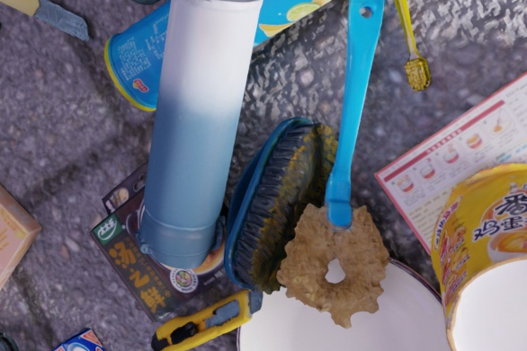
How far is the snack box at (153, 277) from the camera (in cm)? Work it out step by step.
Edge pixels: (122, 180), (205, 293)
Actual span parallel to the image plane ~ 12.5 cm
Span in the image = sqrt((205 - 122)**2 + (293 - 180)**2) = 140 px
Focal length ~ 830 px
Distance from the camera = focal length * actual span / span in the image = 830 * 12.5 / 140 = 74.1 cm
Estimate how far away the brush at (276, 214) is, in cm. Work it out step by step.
Edge pixels: (321, 123), (236, 285)
Actual span parallel to the image plane ~ 14.6 cm
Span in the image = sqrt((321 - 236)**2 + (285 - 123)**2) = 183 px
Distance from the camera = focal length * actual span / span in the image = 830 * 14.6 / 183 = 66.2 cm
